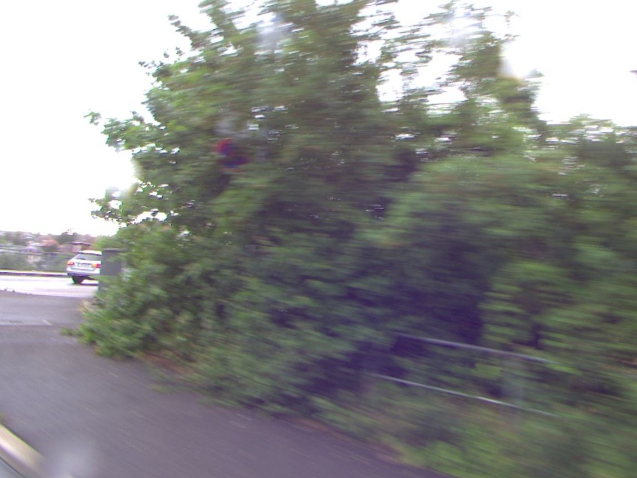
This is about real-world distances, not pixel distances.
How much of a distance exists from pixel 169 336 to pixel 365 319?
324 centimetres

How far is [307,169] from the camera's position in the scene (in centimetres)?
623

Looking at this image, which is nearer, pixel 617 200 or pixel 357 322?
pixel 617 200

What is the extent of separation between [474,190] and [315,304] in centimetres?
188

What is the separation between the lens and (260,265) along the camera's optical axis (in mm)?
6416

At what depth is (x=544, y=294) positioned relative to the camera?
16.5 ft

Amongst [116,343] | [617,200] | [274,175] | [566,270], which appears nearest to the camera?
[617,200]

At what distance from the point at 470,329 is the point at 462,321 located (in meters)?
0.96

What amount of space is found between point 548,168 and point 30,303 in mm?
9791

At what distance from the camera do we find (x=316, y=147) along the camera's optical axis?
5460mm

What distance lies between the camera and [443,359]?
531cm

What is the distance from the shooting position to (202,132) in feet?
24.2

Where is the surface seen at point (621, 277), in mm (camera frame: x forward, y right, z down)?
(4498, 2593, 307)

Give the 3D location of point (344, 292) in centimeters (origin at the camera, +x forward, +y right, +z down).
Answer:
(564, 27, 52)

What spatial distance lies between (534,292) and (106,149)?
6.07 m

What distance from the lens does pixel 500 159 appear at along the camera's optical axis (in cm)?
546

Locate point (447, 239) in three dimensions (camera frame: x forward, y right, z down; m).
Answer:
(5.47, 1.30, 0.01)

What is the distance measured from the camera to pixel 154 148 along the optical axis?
9088 millimetres

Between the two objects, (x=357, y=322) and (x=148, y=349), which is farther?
(x=148, y=349)

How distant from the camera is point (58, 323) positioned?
8.87 m

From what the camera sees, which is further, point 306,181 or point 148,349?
point 148,349

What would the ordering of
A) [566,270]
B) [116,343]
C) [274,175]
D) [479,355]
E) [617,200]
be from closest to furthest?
1. [617,200]
2. [566,270]
3. [479,355]
4. [274,175]
5. [116,343]

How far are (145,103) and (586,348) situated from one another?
559cm
